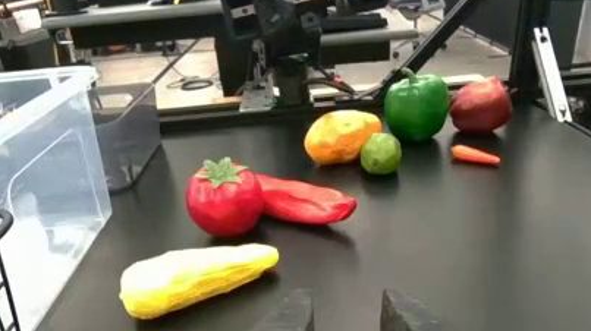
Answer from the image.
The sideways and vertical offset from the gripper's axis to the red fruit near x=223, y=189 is 8.2 cm to the left and 5.6 cm down.
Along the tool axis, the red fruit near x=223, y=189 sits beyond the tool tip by 30.1 cm.
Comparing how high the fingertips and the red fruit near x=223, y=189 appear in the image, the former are lower.
